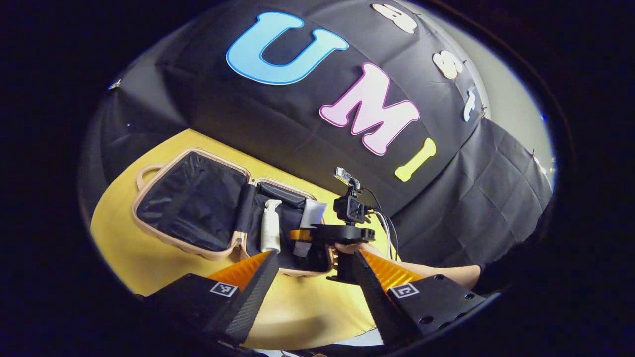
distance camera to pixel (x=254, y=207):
43 cm.
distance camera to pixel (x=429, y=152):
72 cm.
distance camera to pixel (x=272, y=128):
53 cm.
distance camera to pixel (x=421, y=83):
45 cm.
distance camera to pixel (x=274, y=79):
38 cm.
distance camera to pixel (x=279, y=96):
44 cm.
